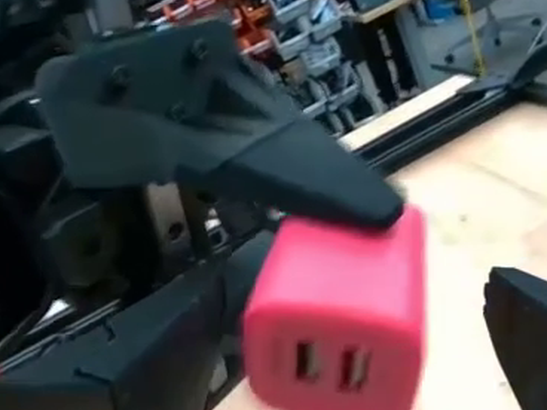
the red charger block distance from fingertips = 3 cm.
